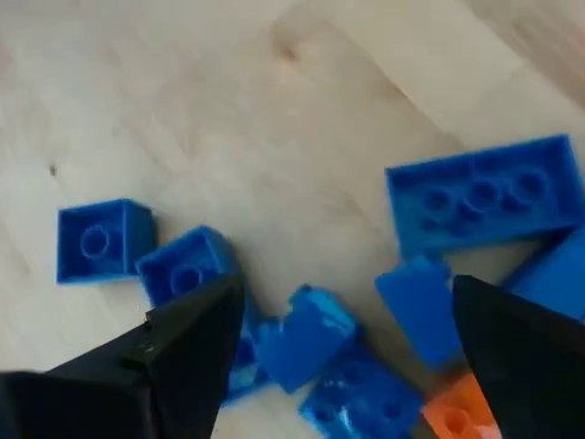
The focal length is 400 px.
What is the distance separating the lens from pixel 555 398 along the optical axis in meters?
0.066

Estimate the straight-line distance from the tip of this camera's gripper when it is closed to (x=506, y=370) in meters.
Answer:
0.041

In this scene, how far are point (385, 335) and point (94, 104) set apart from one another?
17.9 cm

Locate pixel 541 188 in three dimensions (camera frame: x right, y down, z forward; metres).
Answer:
(0.085, -0.011, 0.129)

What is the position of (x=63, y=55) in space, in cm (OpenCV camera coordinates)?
(-12.1, -8.7, 21.7)

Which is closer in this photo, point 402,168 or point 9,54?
point 402,168

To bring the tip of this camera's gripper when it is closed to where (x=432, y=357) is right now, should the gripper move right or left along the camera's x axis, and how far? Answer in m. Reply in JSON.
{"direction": "right", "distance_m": 0.025}

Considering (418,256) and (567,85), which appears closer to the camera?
(418,256)

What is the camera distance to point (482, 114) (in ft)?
0.523

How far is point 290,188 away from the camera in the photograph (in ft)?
0.565

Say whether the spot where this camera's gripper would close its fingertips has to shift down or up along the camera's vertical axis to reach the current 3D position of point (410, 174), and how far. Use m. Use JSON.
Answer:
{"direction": "up", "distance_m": 0.036}

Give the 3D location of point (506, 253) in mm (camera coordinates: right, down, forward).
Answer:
(82, 13, 146)

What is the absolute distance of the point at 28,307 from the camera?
19.0 centimetres

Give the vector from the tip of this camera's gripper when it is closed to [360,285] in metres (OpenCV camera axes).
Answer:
(0.010, 0.007, 0.048)

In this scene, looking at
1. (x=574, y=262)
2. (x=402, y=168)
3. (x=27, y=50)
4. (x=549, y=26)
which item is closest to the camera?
(x=574, y=262)

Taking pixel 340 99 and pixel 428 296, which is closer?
pixel 428 296

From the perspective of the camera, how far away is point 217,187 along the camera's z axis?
0.180 metres

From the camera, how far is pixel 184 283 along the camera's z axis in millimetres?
153

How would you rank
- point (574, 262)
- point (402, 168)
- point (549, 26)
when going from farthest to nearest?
1. point (549, 26)
2. point (402, 168)
3. point (574, 262)

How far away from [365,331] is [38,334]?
14.8 cm

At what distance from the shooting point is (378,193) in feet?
0.534

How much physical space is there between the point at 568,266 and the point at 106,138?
20.2 centimetres

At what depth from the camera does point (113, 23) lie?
0.214 m

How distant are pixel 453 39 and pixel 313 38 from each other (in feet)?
0.208

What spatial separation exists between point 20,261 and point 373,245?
0.549 ft

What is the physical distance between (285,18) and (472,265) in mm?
142

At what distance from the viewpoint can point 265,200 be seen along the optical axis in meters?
0.174
